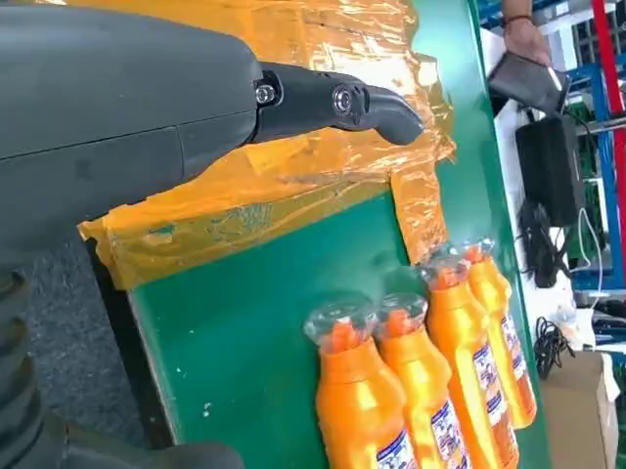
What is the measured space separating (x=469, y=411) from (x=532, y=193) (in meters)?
0.612

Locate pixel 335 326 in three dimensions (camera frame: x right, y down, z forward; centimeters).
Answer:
(1.8, 7.7, 35.0)

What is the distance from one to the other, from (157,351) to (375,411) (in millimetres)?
179

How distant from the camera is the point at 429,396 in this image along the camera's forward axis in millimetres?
398

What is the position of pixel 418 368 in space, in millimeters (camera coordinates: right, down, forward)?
(100, 129, 400)

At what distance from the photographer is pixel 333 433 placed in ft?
1.129

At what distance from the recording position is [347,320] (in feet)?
1.155

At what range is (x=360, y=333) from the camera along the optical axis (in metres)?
0.350

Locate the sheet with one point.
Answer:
[282, 194]

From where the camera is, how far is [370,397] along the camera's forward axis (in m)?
0.341

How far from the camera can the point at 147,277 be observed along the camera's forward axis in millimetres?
263

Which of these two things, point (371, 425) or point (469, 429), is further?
point (469, 429)

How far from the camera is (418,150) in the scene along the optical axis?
55.6 centimetres

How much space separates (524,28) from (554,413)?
821 millimetres

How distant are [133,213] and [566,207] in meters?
0.914

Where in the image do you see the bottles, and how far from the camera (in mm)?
(361, 391), 342 mm

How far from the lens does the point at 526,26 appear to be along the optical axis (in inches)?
36.22
